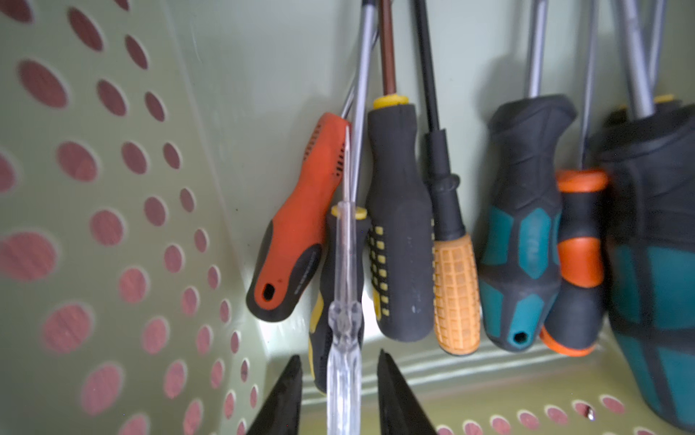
distance from camera to the long-shafted screwdriver at pixel (399, 204) (centimeters) = 10
the orange handle at pixel (295, 233) major axis length (centimeters) = 8
the orange handle at pixel (295, 233) depth (from camera) (centimeters) = 10
the orange handle at pixel (295, 233) est. width (centimeters) = 2
